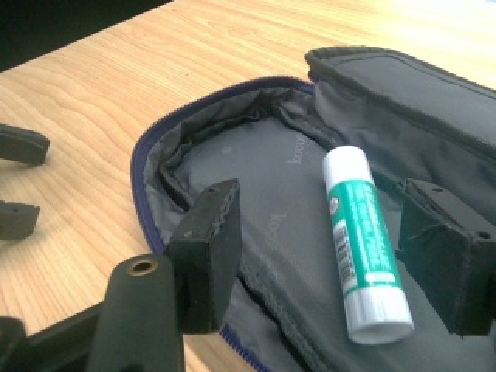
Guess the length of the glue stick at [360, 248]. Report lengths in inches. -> 4.0
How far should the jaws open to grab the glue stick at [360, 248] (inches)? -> 1.0
